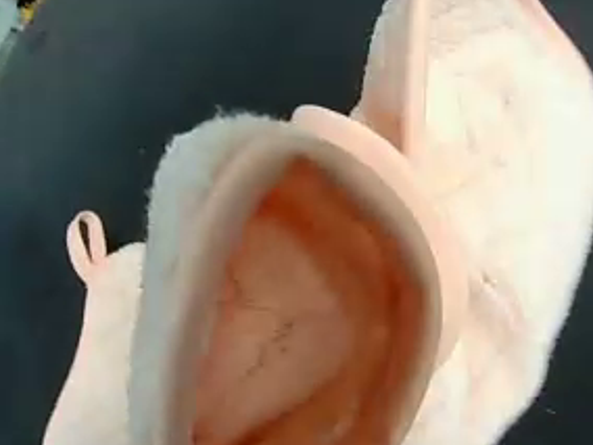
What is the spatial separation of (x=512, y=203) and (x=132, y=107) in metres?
0.240

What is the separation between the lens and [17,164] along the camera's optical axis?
1.098 ft

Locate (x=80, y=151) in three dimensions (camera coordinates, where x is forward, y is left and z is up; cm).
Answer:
(29.0, 15.4, 5.6)

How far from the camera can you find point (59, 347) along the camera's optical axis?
0.240 m

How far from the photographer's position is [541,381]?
136 millimetres

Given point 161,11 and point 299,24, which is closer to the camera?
point 299,24

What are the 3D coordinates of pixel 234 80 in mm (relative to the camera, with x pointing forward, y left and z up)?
(243, 33, 82)

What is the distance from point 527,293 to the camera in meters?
0.138

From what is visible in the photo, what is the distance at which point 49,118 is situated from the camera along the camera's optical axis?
330mm

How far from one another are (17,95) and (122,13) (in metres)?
0.159

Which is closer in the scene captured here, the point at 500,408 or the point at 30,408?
the point at 500,408

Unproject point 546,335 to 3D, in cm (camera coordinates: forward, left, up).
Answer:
(13.8, -9.2, -3.7)

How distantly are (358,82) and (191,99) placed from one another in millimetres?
104

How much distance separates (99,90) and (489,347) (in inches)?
12.22

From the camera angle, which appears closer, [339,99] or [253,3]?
[339,99]

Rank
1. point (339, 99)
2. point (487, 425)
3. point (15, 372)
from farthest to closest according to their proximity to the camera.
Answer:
point (15, 372), point (339, 99), point (487, 425)

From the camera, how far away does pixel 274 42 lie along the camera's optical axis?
0.785 feet

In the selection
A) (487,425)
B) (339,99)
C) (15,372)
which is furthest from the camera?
(15,372)

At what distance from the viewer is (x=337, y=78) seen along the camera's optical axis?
21.3cm

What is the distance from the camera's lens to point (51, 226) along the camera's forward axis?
280 mm

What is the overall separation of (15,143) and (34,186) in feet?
0.277

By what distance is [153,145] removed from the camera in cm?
25.5

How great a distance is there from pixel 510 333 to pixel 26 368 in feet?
0.961
